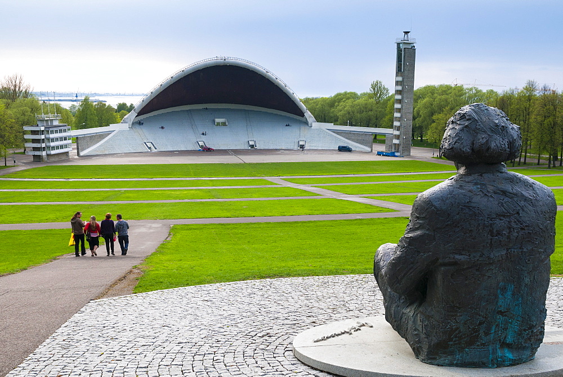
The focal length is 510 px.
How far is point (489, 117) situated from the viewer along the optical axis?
613 cm

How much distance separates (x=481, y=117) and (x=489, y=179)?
2.44ft

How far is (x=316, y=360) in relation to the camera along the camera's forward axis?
7.14 m

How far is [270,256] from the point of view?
17.8m

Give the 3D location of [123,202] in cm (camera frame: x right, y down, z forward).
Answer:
(-1028, 93, 3334)

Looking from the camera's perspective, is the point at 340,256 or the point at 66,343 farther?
the point at 340,256

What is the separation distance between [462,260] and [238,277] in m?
9.21

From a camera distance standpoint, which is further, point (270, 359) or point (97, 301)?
point (97, 301)

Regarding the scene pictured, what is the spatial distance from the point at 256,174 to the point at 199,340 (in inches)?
1740

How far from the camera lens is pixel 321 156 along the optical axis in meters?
76.8

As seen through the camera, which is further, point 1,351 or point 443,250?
point 1,351

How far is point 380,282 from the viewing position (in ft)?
24.0

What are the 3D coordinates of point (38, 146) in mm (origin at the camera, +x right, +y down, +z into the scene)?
(-30543, -5273, 64625)

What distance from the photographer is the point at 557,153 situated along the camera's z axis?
6525cm

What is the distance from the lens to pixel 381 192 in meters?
38.5

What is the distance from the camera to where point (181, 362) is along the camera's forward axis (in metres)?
8.05

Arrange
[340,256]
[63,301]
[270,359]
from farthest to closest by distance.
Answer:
[340,256], [63,301], [270,359]

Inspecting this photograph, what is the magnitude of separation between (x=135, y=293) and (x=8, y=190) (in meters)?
32.1

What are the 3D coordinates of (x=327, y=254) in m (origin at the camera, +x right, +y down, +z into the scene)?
(1.62, 2.31, 18.09)

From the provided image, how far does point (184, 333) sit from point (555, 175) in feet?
168

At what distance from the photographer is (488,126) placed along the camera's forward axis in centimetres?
607

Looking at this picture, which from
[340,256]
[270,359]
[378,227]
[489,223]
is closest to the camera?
[489,223]

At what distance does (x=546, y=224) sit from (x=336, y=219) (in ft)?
67.2
